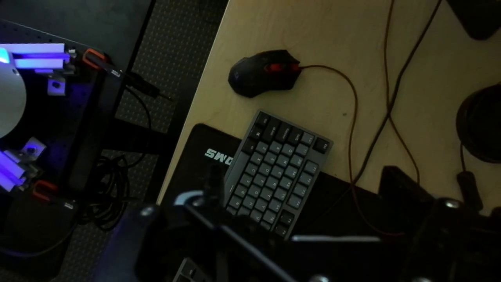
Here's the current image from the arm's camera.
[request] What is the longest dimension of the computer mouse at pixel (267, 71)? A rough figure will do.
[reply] Approximately 5 inches.
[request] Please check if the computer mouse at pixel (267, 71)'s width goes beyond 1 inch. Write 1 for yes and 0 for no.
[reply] 1
